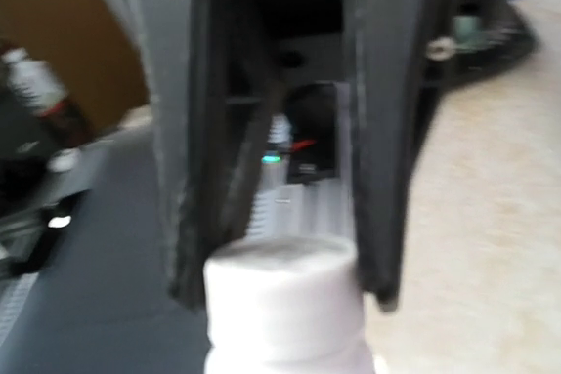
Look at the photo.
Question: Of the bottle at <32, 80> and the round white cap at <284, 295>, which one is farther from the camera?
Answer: Between the round white cap at <284, 295> and the bottle at <32, 80>, the object deeper in the scene is the bottle.

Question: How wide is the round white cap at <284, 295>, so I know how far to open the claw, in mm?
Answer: The breadth of the round white cap at <284, 295> is about 24 millimeters.

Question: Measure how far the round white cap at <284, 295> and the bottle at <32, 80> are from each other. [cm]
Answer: The 3D distance between the round white cap at <284, 295> and the bottle at <32, 80> comes to 92.5 centimeters.

